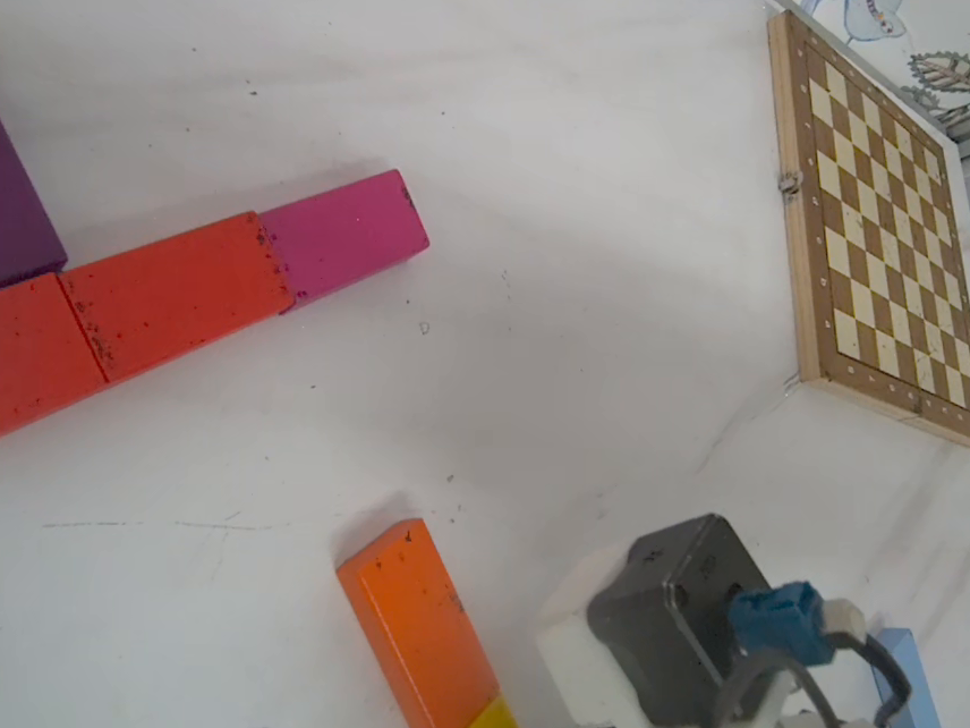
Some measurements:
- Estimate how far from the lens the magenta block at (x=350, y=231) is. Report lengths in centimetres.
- 25.1 cm
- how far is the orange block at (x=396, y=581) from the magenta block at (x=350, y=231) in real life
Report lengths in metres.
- 0.105 m
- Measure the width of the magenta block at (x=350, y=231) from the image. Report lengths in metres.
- 0.028 m
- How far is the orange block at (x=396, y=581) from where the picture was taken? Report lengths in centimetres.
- 23.3 cm
